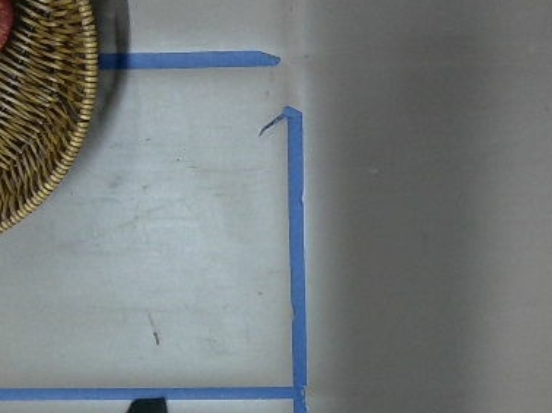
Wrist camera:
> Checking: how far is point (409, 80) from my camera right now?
423mm.
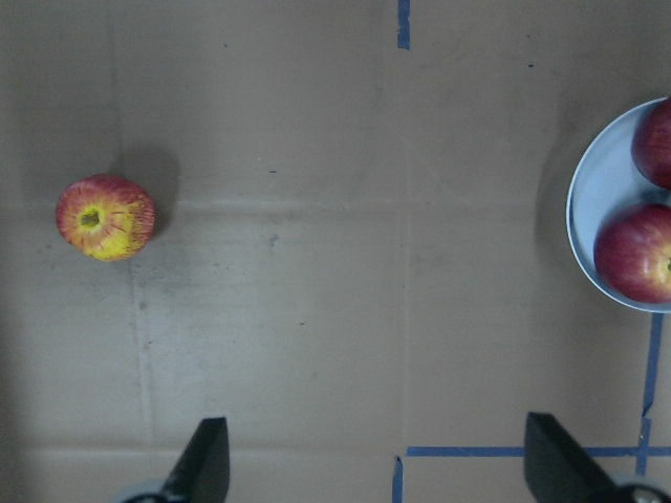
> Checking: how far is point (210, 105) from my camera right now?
421mm.
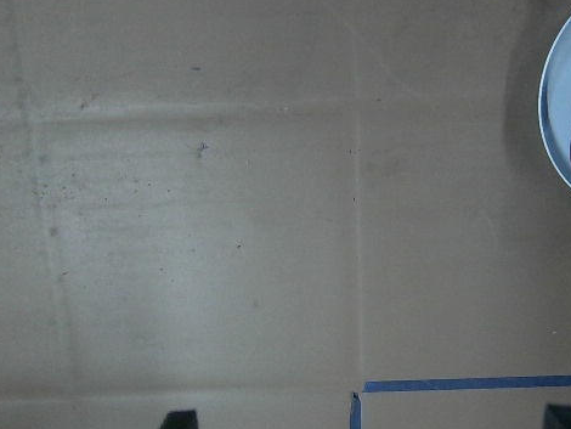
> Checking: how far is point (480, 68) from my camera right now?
416mm.
